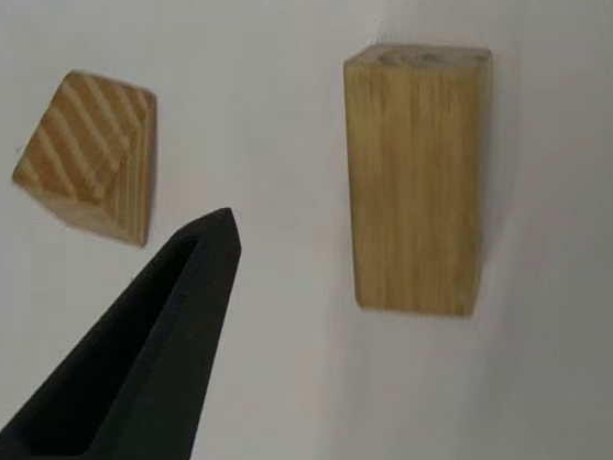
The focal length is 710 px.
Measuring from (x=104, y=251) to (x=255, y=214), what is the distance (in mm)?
52

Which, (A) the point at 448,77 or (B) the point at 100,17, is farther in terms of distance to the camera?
(B) the point at 100,17

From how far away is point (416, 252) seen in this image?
0.534 ft

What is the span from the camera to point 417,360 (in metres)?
0.210

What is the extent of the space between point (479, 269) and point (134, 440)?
11.1 centimetres

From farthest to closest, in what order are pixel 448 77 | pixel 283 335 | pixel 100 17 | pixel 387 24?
pixel 283 335, pixel 100 17, pixel 387 24, pixel 448 77

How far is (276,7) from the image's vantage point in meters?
0.183

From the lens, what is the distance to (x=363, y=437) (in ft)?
0.747

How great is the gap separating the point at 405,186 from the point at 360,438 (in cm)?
10.5

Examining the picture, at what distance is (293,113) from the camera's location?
192 millimetres

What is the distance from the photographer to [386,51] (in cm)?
16.7

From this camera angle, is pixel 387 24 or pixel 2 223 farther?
pixel 2 223

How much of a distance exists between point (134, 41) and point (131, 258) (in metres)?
0.065

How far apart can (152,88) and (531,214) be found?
0.347ft

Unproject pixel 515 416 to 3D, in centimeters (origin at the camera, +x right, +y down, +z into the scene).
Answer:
(6.3, 5.7, 20.7)

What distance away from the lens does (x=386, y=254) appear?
166mm

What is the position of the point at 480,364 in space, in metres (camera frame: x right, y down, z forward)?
(0.051, 0.040, 0.204)

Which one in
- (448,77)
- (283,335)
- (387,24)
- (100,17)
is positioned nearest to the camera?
(448,77)

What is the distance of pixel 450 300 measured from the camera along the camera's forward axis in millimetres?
165

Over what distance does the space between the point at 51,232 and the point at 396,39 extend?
122mm

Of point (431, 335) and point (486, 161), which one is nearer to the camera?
point (486, 161)

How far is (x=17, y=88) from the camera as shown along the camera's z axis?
217 mm

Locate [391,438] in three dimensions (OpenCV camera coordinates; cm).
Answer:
(2.7, 6.7, 22.4)
